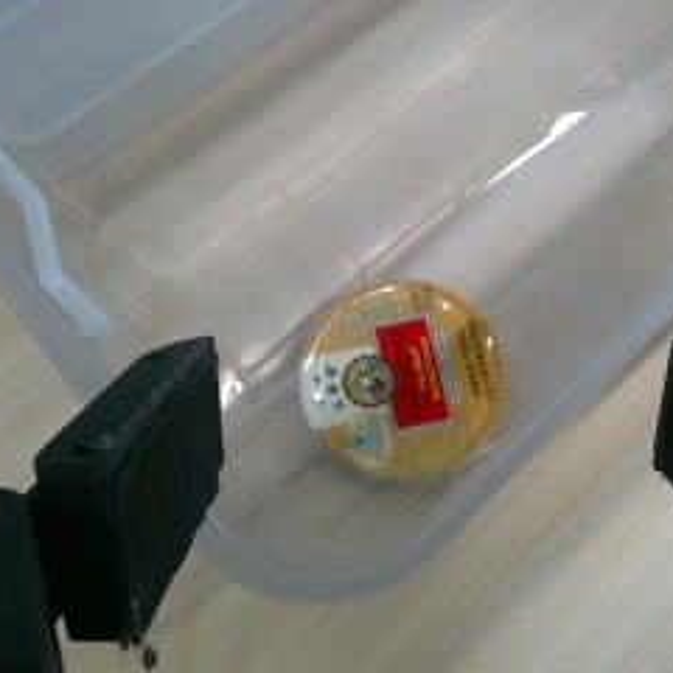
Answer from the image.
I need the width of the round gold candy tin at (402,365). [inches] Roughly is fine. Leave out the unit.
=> 3
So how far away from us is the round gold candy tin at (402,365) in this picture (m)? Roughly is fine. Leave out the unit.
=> 0.21
